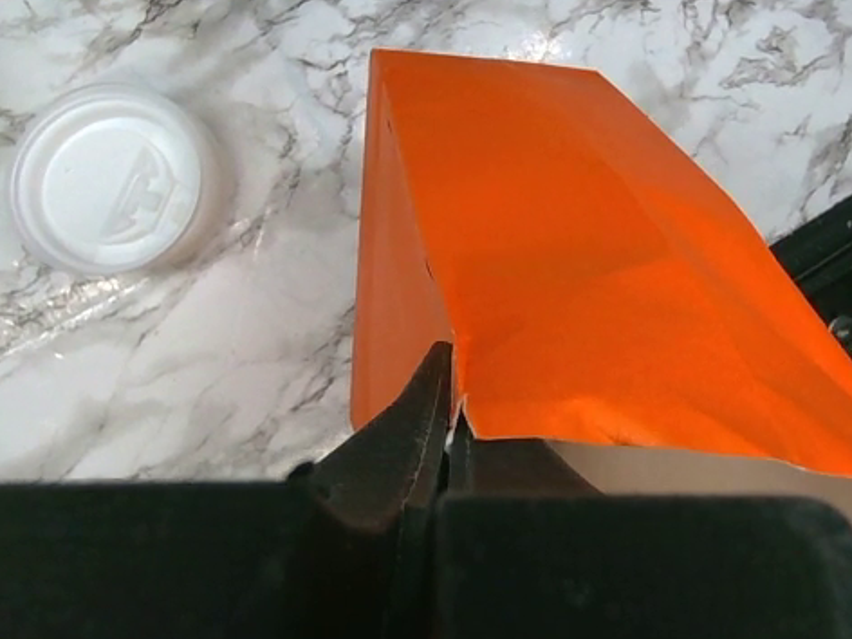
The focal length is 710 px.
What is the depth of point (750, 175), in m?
0.49
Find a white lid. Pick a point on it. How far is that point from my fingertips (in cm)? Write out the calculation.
Where the fingertips would meet: at (461, 359), depth ≈ 14.9 cm
White lid: at (109, 166), depth ≈ 34.9 cm
Forward = object depth - fingertip depth = 34.9 - 14.9 = 20.0 cm
Right of the fingertips ≈ -18.4 cm
Down from the fingertips ≈ -7.0 cm
Straight-line distance = √(forward² + right² + down²) = √(20.0² + (-18.4)² + (-7.0)²) = 28.1 cm
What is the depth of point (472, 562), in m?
0.03
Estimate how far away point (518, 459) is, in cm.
8.6
